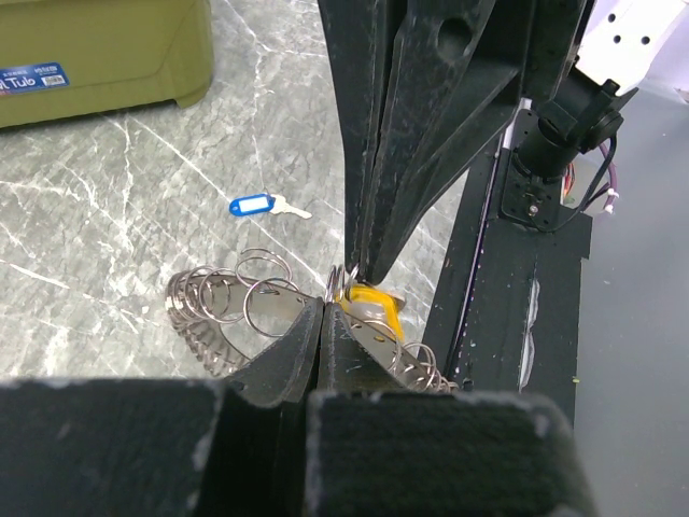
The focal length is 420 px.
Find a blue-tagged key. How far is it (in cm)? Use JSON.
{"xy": [250, 205], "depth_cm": 46.0}
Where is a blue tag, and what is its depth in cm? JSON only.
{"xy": [23, 80], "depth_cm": 41.0}
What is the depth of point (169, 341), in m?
0.381
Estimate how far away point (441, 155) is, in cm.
14.0
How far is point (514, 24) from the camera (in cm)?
10.9
